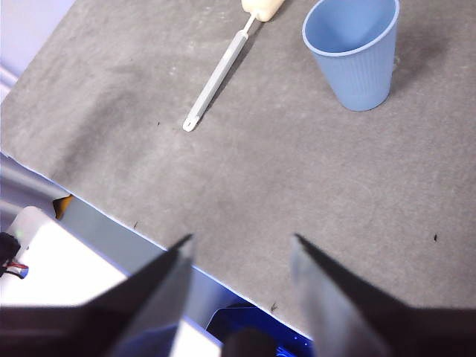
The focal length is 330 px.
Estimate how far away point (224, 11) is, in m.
0.552
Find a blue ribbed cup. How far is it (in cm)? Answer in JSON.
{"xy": [349, 35], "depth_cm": 33.5}
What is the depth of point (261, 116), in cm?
43.6
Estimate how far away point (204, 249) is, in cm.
39.4
